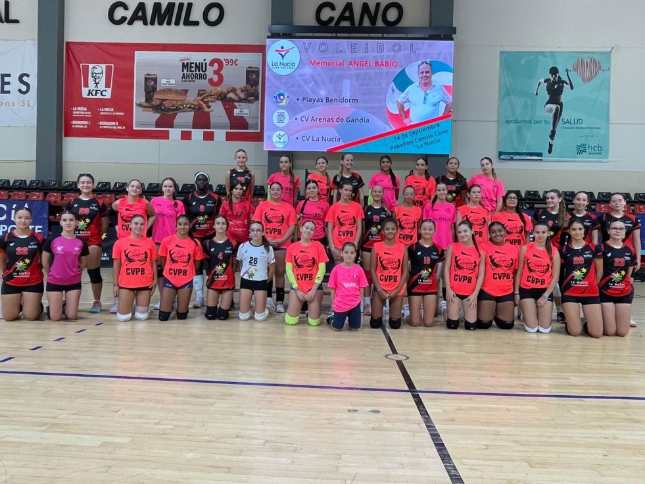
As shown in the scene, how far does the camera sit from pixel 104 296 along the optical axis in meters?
7.04

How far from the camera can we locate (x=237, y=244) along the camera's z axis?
6.57 m

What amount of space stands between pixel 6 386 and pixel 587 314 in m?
4.89

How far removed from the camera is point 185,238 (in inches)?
233

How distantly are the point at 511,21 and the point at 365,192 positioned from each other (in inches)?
170

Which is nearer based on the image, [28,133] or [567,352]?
[567,352]

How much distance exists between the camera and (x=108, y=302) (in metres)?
6.66

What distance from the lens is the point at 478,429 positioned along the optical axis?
2.80 m

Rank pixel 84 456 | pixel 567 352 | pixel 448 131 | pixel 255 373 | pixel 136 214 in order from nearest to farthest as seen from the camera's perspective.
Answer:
pixel 84 456 < pixel 255 373 < pixel 567 352 < pixel 136 214 < pixel 448 131

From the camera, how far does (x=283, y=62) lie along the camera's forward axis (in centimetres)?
1016

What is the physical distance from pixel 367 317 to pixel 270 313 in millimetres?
1102

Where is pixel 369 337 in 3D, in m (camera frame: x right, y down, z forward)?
(0.44, 0.89, 5.08)

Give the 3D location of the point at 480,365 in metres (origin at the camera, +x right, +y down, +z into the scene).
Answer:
(1.20, 0.94, 4.09)

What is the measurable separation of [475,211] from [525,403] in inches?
133

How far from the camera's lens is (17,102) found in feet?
36.3

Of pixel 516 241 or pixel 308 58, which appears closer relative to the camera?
pixel 516 241

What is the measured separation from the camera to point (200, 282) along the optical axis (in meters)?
6.46

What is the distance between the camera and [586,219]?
6.20m

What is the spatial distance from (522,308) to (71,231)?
470 cm

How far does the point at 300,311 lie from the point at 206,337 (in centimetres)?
135

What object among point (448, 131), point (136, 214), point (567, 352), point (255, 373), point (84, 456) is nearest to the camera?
point (84, 456)

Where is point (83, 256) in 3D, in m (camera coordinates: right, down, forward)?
(-2.52, 0.16, 5.71)

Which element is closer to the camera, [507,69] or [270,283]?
[270,283]
